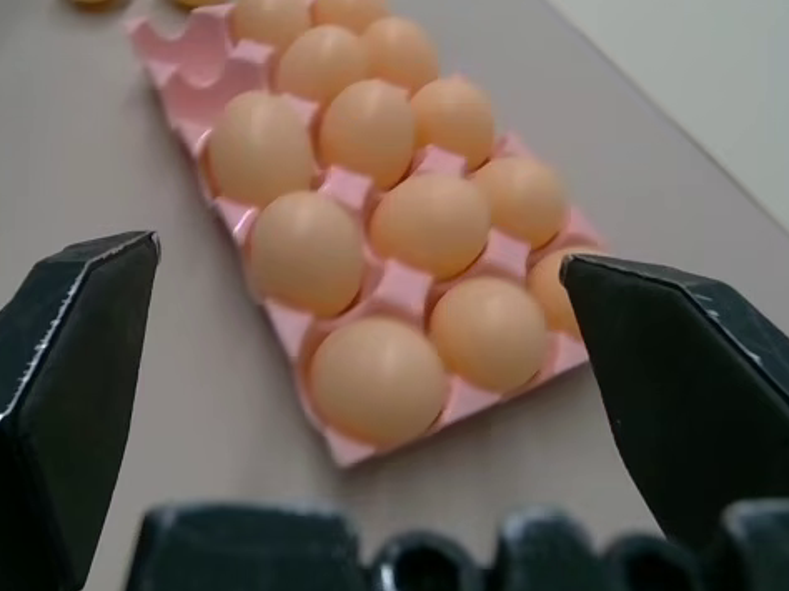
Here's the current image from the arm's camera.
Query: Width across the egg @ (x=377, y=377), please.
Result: 1.6in
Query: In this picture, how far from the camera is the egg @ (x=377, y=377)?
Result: 7.5in
